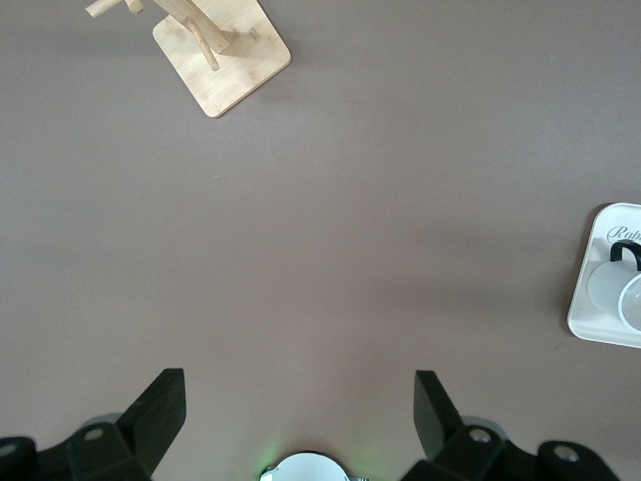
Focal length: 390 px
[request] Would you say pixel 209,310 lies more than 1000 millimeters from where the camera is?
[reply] no
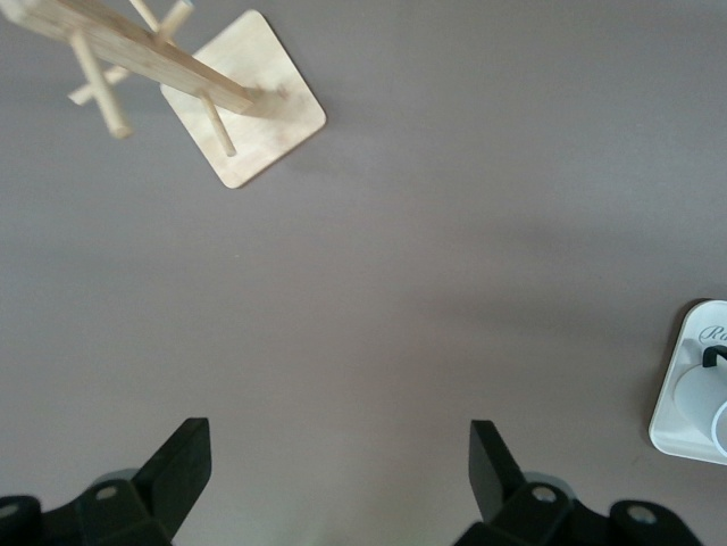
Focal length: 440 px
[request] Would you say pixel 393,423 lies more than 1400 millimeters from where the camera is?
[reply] no
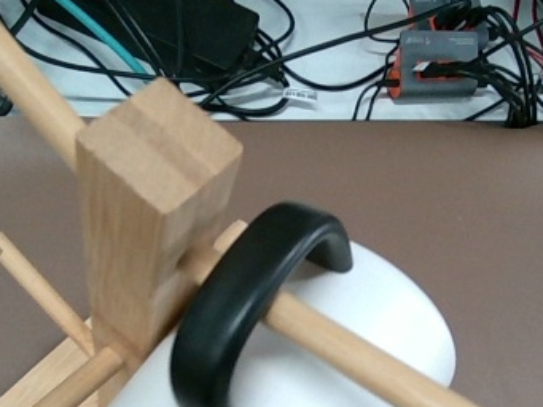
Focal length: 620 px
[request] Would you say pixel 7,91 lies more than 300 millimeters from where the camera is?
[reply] no
